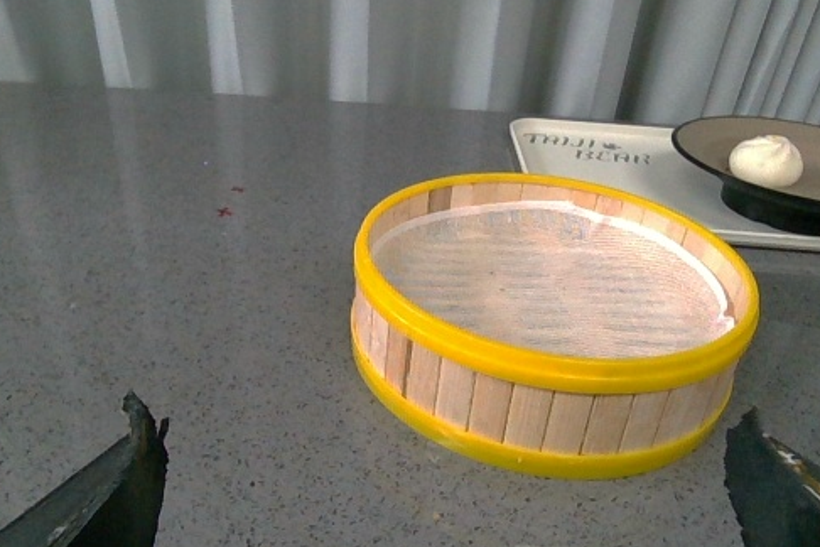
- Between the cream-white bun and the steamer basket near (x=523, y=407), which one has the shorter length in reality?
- the cream-white bun
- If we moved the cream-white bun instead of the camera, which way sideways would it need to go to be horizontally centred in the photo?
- left
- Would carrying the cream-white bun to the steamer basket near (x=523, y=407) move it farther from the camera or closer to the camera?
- closer
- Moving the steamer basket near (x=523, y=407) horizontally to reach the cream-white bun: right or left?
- right
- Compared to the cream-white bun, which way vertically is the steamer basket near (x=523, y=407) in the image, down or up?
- down
